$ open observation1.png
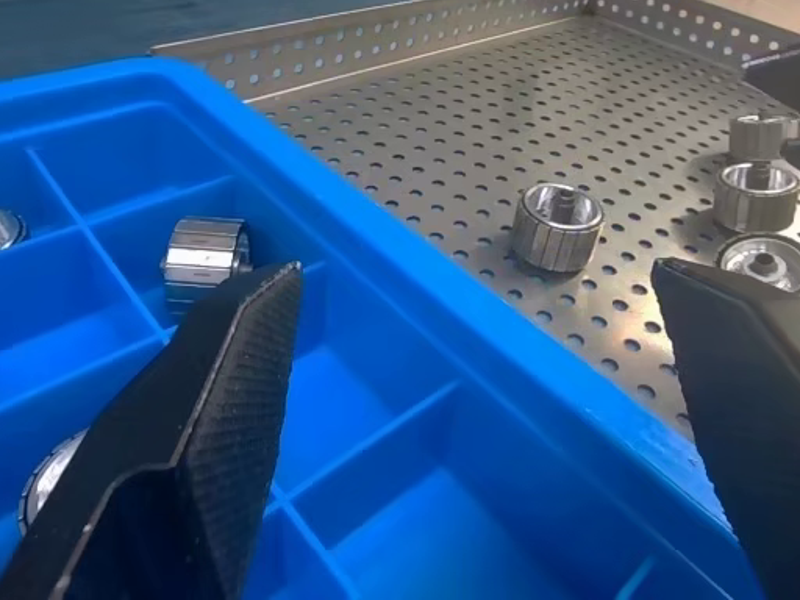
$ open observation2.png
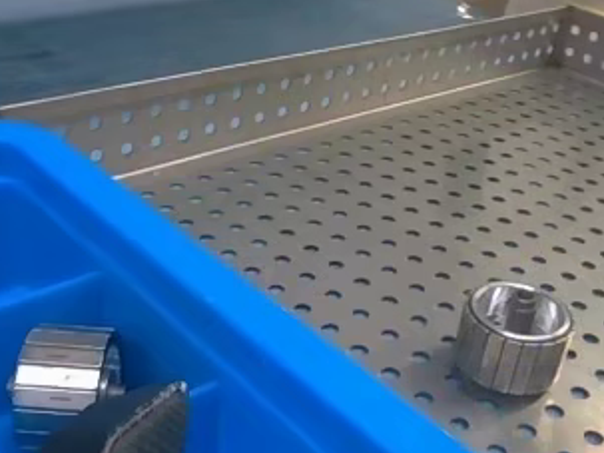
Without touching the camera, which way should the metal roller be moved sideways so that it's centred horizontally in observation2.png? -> left
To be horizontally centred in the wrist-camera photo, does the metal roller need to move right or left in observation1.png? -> left
